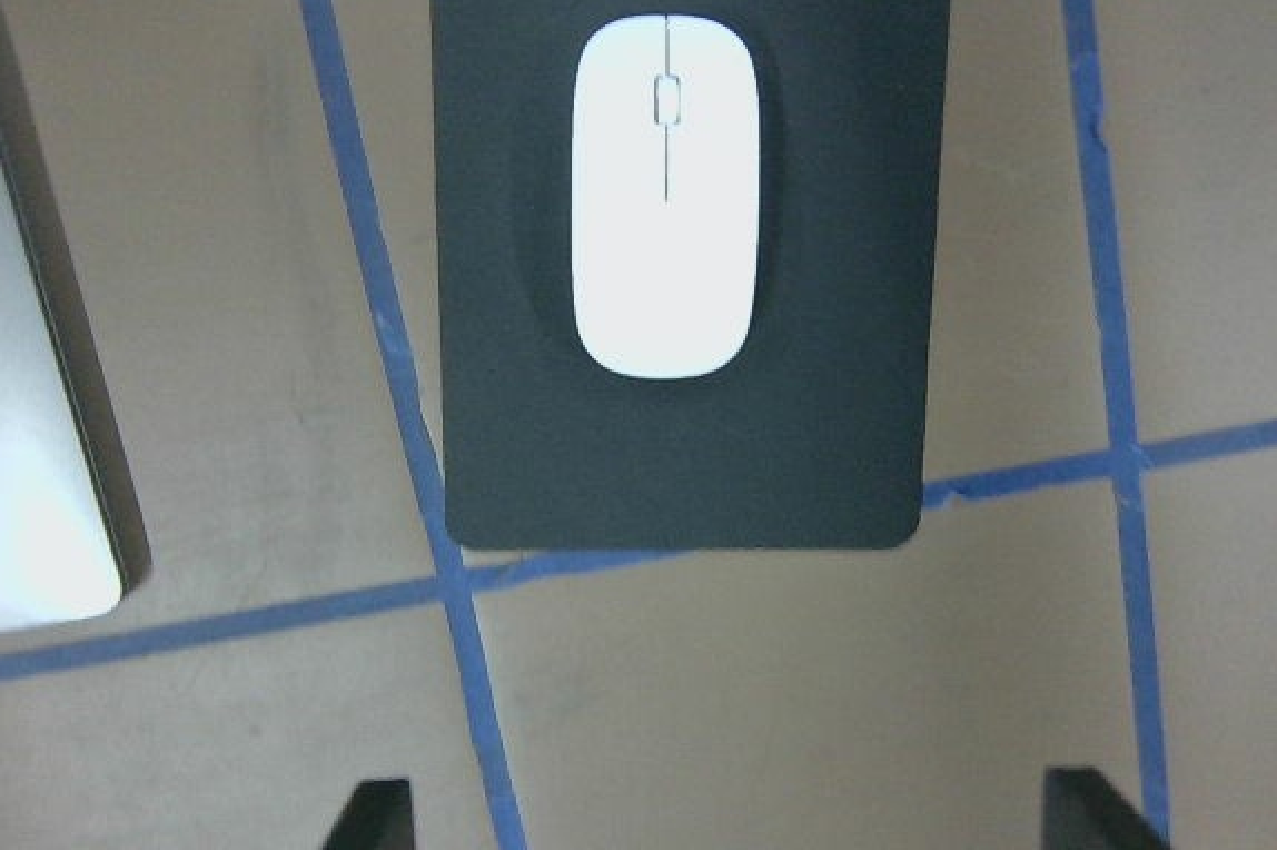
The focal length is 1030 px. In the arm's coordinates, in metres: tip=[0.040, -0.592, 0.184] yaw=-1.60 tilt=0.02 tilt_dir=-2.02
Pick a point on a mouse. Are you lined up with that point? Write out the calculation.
Mouse: at (668, 90)
Spot straight below the gripper: (670, 522)
Error right in the image: about 0.002 m
Error up in the image: about 0.139 m
Image right, in the arm's axes = (cos(yaw), sin(yaw)) = (cos(-1.60), sin(-1.60)) = (-0.029, -1.000)
Image up, in the arm's axes = (-sin(yaw), cos(yaw)) = (1.000, -0.029)
Move = error right * image right + error up * image up = 0.002 * (-0.029, -1.000) + 0.139 * (1.000, -0.029) = (0.139, -0.006) m
Target = tip + move = (0.040, -0.592) + (0.139, -0.006) = (0.179, -0.598) m
Distance to move = sqrt(0.139^2 + (-0.006)^2) = 0.139 m
Lined up (within 0.02 m)? 0.139 >= 0.02, so no
